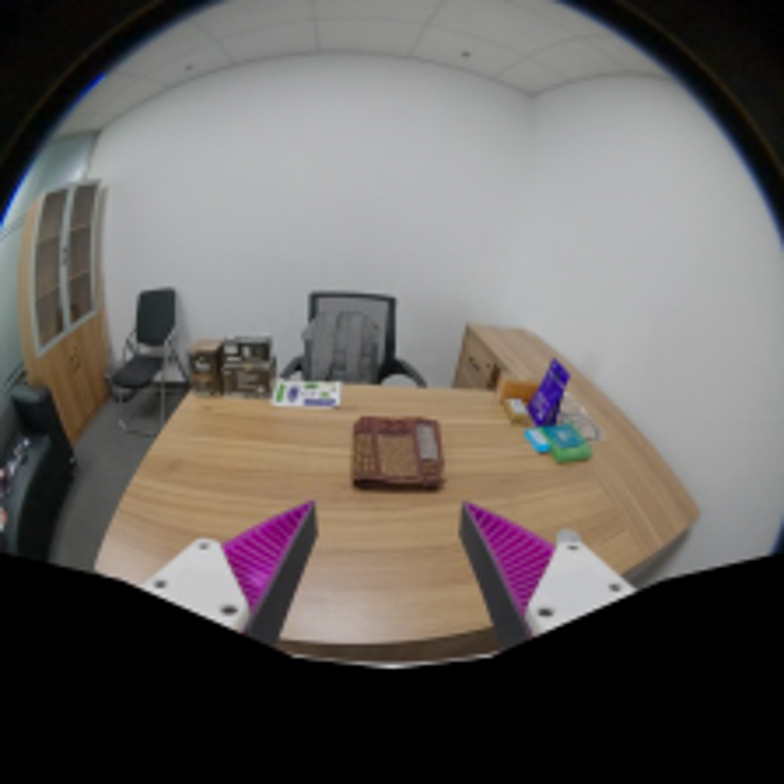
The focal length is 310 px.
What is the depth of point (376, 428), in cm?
68.6
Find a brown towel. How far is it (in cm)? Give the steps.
Pixel: (386, 453)
Edge pixels: (355, 453), (442, 453)
Span in the image = 442 - 355 = 87 px
True span ≈ 18.7 cm
Depth = focal length · true span / span in the image = 310 · 18.7 / 87 = 66.6 cm
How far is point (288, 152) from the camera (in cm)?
132.2
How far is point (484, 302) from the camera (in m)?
2.007
